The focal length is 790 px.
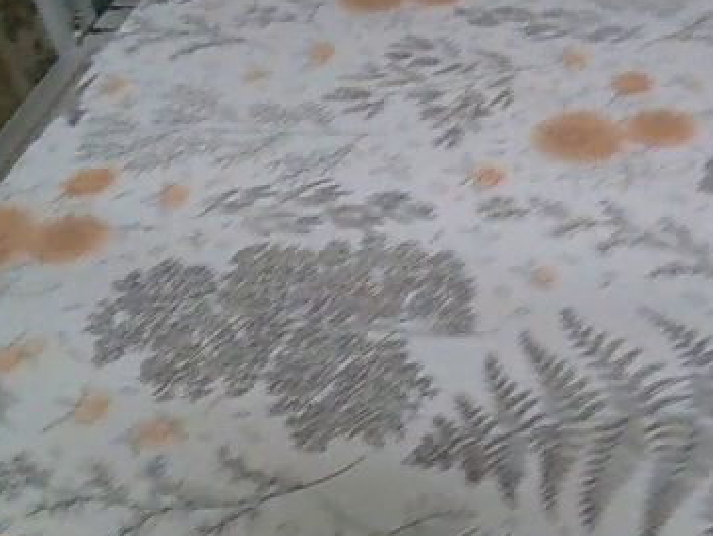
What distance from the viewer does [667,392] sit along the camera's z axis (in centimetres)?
27.5

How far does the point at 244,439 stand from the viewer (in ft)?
0.927

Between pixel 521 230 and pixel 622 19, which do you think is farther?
pixel 622 19

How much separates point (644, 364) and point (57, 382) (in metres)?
0.222

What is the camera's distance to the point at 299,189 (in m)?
0.373

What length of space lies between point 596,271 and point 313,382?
0.405 feet

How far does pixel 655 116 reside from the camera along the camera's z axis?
0.384m

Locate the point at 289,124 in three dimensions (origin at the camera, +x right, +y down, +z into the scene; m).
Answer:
(-0.034, -0.073, 0.409)

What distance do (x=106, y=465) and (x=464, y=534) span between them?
5.00 inches

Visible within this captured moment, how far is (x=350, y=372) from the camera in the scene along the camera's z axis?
0.976ft

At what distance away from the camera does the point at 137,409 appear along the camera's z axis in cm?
29.6

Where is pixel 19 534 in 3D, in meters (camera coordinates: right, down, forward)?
(-0.111, 0.089, 0.266)

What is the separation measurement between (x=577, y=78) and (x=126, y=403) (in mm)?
276

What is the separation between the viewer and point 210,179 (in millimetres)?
385

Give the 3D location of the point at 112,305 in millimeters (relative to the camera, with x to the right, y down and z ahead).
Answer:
(-101, 16, 334)

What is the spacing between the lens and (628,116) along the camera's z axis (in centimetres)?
38.6

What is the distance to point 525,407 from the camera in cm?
27.8

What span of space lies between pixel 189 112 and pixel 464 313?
0.201 m

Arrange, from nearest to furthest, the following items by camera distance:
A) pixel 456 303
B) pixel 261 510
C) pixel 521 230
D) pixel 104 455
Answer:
1. pixel 261 510
2. pixel 104 455
3. pixel 456 303
4. pixel 521 230

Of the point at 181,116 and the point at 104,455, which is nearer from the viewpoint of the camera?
the point at 104,455

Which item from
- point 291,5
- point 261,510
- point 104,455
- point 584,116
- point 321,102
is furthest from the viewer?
point 291,5

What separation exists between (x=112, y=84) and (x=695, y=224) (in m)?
0.318
